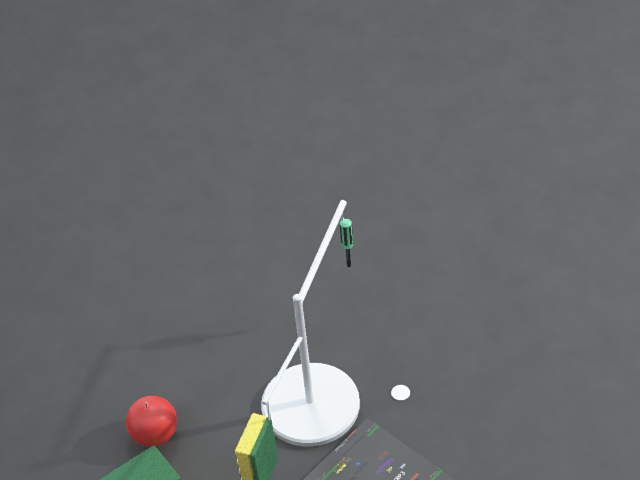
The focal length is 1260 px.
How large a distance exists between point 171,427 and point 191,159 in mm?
544

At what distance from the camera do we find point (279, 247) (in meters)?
1.866

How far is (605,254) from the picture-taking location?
5.944ft

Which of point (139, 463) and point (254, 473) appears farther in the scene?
point (139, 463)

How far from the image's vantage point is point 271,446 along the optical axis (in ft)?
4.993

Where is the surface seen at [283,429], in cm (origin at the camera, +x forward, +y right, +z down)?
(162.4, -4.7, 24.4)

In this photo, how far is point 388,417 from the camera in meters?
1.642

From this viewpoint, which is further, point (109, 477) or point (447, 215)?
point (447, 215)

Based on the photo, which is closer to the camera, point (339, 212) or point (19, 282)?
point (339, 212)

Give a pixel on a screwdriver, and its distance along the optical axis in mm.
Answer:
(346,238), 1639 mm

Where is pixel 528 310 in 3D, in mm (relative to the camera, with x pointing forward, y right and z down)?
(1750, 289, 98)

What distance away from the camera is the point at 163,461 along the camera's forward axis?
158.5 cm

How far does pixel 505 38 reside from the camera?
85.44 inches

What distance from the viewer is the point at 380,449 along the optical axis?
5.231 feet

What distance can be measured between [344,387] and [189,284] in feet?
1.000

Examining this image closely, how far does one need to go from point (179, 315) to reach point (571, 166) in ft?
2.115

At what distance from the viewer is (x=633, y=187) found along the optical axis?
74.84 inches

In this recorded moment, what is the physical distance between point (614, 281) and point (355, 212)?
1.300 ft
